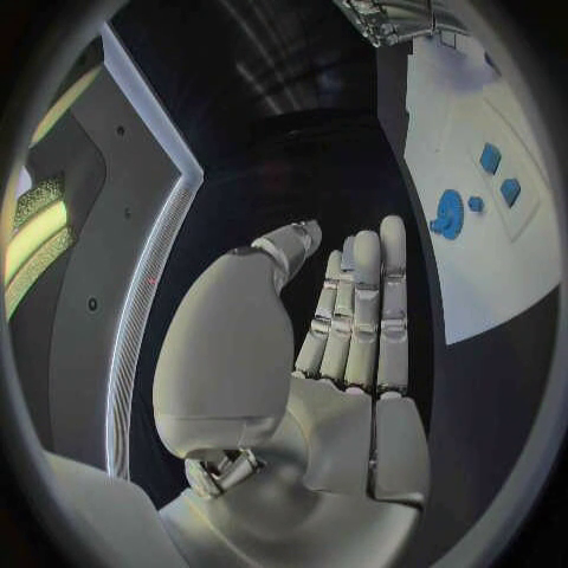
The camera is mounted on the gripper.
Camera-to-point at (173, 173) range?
133 cm.
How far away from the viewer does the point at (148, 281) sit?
112 cm.
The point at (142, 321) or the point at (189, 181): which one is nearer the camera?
The point at (142, 321).
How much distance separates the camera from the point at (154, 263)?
118 cm.
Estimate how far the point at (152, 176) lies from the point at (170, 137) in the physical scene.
45 cm.
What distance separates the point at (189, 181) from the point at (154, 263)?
88 cm.
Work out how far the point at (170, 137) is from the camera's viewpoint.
119 cm.
